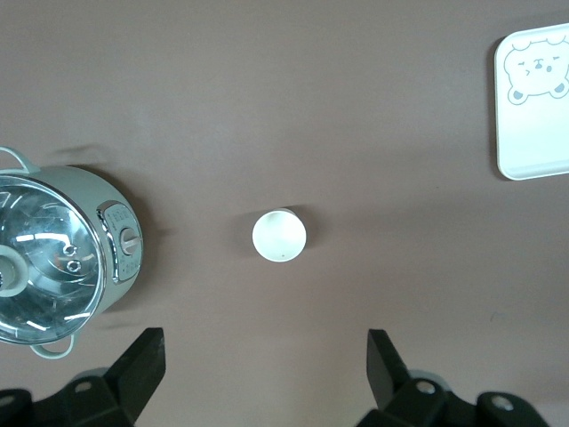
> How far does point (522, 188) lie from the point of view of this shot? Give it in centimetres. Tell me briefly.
Roughly 56.2 centimetres.
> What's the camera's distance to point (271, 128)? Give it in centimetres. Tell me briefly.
55.2 centimetres from the camera.
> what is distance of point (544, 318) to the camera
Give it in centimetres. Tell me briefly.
The camera is 60.5 centimetres from point (544, 318).
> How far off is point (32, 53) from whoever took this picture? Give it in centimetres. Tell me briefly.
Maybe 53.8 centimetres.
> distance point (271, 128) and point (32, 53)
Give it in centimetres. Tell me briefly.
Roughly 39.3 centimetres.
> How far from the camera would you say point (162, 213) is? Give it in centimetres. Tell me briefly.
Looks like 58.3 centimetres.
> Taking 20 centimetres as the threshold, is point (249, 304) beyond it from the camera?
yes
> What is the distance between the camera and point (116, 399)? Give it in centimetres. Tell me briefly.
About 11.0 centimetres.
